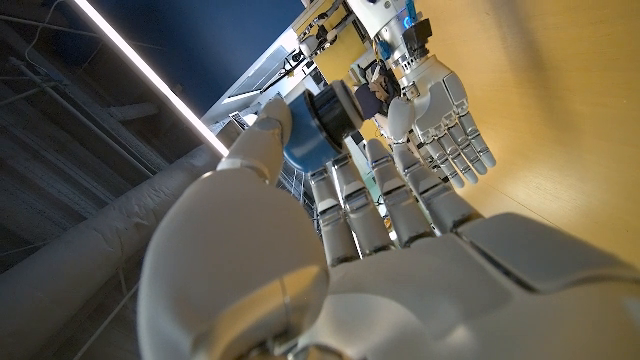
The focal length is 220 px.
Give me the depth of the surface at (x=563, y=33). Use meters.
0.292 meters from the camera.
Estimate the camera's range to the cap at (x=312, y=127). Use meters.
Its depth is about 0.123 meters.
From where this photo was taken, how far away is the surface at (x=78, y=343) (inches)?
Somewhere near 60.4 inches.
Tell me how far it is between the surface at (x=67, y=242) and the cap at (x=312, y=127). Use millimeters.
roughly 1926 millimeters
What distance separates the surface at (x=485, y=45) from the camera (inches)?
Approximately 16.4 inches.
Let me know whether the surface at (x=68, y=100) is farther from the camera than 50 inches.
yes
